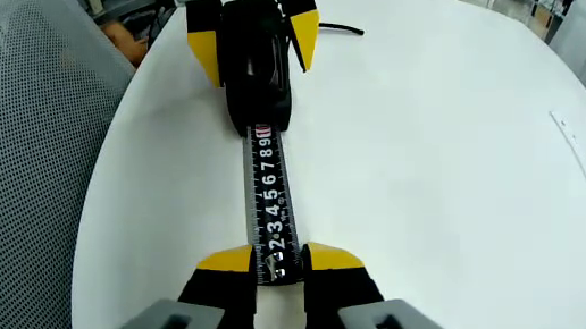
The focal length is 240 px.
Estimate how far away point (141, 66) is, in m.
0.266
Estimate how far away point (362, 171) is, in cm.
15.8
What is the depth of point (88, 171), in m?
0.176
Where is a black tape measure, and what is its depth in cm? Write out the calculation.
Location: (271, 226)
Opposite edges: (246, 209), (290, 201)
Apparent size = √((290 - 246)² + (209 - 201)²) = 45 px
Physical size ≈ 2.5 cm
Depth = focal length · physical size / apparent size = 240 · 2.5 / 45 = 13.3 cm
